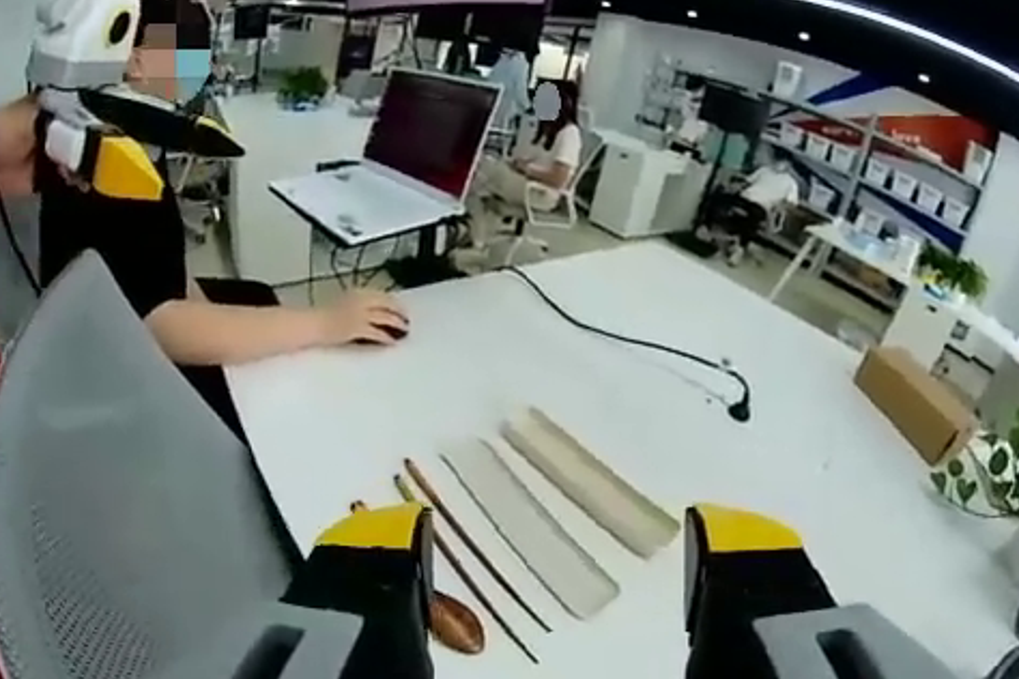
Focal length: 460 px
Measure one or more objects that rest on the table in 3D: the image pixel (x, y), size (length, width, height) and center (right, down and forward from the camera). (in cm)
beige flat strip: [605, 497]; [22.0, 4.9, 2.3]; [8.0, 15.9, 47.5] cm

